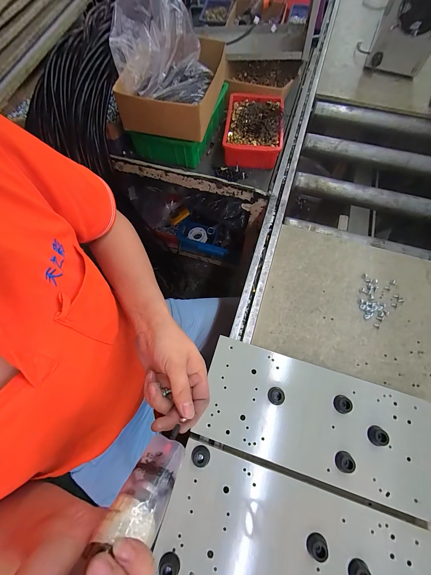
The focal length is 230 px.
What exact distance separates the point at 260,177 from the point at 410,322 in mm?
433

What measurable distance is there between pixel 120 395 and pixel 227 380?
0.570 ft

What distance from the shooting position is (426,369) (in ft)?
1.305

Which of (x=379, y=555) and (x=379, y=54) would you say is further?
(x=379, y=54)

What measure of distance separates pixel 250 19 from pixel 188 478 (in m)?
1.156

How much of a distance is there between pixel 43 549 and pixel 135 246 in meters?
0.349

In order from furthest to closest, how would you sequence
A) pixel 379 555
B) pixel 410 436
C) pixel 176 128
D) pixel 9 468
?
pixel 176 128
pixel 410 436
pixel 379 555
pixel 9 468

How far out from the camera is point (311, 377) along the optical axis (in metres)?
0.369

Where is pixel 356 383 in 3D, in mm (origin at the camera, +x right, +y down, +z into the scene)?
(222, 150, 366)

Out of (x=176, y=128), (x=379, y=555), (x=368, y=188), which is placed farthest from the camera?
(x=368, y=188)

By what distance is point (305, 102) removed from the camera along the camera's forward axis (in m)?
0.704

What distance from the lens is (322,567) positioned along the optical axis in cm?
28.7

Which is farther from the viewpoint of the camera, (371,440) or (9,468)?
(371,440)

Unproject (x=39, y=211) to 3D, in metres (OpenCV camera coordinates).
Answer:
(-0.173, -0.074, 0.229)

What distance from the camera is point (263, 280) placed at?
465 mm

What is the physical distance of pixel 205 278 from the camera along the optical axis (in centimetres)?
121.3

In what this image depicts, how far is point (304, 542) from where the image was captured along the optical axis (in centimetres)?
29.5

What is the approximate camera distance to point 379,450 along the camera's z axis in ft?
1.091

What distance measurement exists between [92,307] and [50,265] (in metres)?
0.080

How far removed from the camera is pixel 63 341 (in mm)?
245

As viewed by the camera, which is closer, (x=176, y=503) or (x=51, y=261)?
(x=51, y=261)

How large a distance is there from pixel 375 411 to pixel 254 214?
1.551 ft

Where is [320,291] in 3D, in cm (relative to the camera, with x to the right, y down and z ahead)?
(20.5, 0.8, 45.3)
